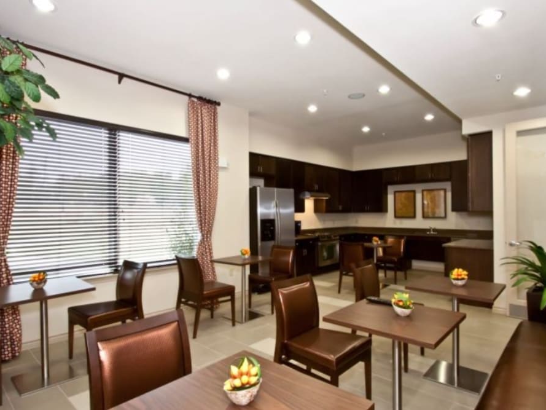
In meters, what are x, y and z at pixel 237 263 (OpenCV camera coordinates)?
(-0.43, 0.71, 3.98)

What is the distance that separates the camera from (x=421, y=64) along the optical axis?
3.14 m

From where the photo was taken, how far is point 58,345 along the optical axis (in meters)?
3.39

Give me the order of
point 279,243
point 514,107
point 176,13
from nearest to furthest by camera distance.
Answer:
point 176,13 → point 514,107 → point 279,243

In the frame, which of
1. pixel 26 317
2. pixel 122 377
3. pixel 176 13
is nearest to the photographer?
pixel 122 377

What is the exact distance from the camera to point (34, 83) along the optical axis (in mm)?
1790

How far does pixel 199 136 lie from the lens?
4.63 metres

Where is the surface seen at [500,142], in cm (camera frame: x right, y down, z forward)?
(322, -88, 472)

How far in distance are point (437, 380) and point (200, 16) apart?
11.9ft

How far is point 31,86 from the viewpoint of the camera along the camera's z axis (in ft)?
5.77

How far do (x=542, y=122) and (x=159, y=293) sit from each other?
539 centimetres

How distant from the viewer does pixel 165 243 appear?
14.6 feet

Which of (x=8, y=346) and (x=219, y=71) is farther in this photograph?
(x=219, y=71)

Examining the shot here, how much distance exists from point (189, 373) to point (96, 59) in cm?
345

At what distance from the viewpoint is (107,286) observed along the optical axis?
12.6 ft

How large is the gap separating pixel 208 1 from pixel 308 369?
2.85m

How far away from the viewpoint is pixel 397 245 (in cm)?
633

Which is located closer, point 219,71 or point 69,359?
point 69,359

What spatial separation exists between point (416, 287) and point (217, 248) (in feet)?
9.55

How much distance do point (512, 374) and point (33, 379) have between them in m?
3.52

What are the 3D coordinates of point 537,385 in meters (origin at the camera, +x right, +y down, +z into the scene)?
(1.46, 1.00, 1.85)

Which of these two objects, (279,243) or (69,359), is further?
(279,243)

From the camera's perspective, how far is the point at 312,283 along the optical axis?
2.63 m
